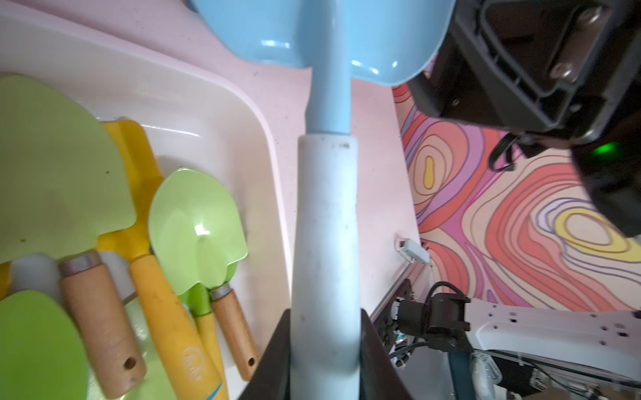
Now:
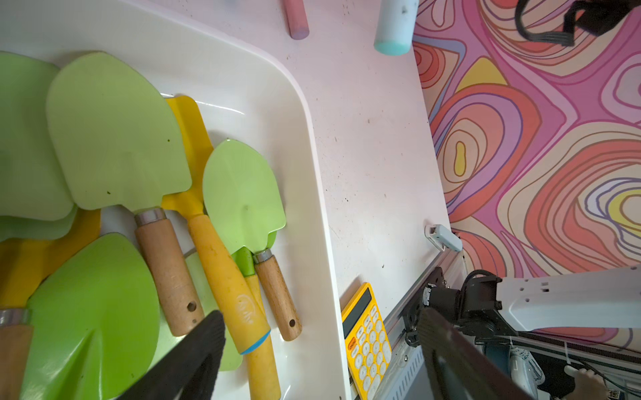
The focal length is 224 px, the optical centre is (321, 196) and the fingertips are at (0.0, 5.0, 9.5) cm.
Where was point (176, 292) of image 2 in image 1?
[110, 350]
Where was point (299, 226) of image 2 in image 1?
[261, 256]
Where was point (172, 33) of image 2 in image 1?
[108, 57]
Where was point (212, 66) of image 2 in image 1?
[160, 89]
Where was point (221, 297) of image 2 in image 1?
[164, 351]
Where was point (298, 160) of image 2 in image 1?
[259, 188]
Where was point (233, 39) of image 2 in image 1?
[183, 65]
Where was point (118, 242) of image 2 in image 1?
[33, 300]
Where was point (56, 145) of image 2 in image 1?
out of view
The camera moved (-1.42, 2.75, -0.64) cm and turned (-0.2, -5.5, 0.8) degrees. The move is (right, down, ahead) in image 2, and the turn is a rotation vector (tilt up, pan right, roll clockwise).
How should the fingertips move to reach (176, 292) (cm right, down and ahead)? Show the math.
Same point in image 1: (110, 350)
Lens distortion: small
Corrected for the turn = (110, 350) rotated by (0.2, 5.5, -0.8) degrees = (150, 339)
Shift in y = 339 - 292 = 47 px
Pixels from centre = 339 - 196 = 143 px
Depth = (focal length * move down - pixels from centre * move ahead) / shift = (224 * 2.75 - 143 * (-0.64)) / 47 = (616 - (-91.52)) / 47 = 707.52 / 47 = 15.1 cm
Right of the camera: about -9.8 cm
Down from the camera: about 6.1 cm
Offset = (right, down, depth) - fingertips = (-9.8, 6.1, 15.1) - (0.0, 5.0, 9.5) = (-9.8, 1.1, 5.6) cm
Would closing now pinch that exact spot? no
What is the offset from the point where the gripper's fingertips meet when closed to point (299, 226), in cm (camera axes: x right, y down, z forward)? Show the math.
Same point in image 1: (261, 256)
Lens distortion: small
Corrected for the turn = (261, 256) rotated by (0.2, 5.5, -0.8) degrees = (284, 255)
Shift in y = 255 - 226 = 29 px
Pixels from centre = 255 - 196 = 59 px
Depth = (focal length * move down - pixels from centre * move ahead) / shift = (224 * 2.75 - 59 * (-0.64)) / 29 = (616 - (-37.76)) / 29 = 653.76 / 29 = 22.5 cm
Right of the camera: about -2.2 cm
Down from the camera: about 2.8 cm
Offset = (right, down, depth) - fingertips = (-2.2, 2.8, 22.5) - (0.0, 5.0, 9.5) = (-2.2, -2.2, 13.0) cm
Would closing now pinch that exact spot? no
